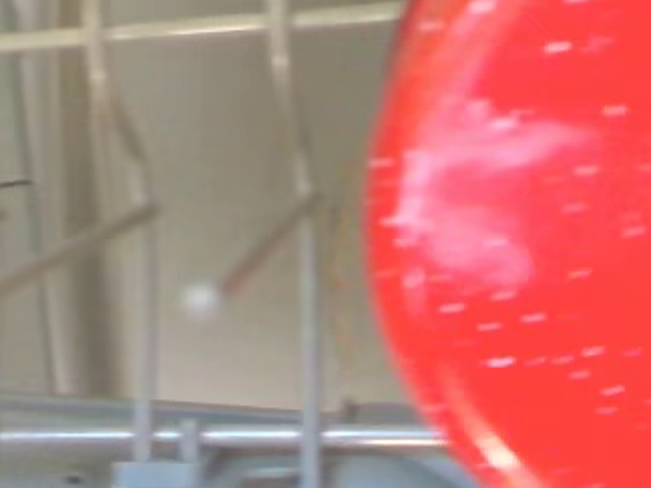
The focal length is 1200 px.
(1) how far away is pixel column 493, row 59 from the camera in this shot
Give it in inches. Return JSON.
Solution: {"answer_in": 4.9}
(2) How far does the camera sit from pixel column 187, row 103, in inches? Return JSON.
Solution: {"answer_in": 16.1}
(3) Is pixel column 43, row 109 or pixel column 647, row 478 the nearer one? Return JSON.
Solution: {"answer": "pixel column 647, row 478"}
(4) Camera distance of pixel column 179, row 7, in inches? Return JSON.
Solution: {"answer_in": 15.9}
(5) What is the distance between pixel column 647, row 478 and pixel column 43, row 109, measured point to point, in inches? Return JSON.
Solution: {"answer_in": 11.5}
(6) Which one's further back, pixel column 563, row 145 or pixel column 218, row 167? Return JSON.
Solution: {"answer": "pixel column 218, row 167"}
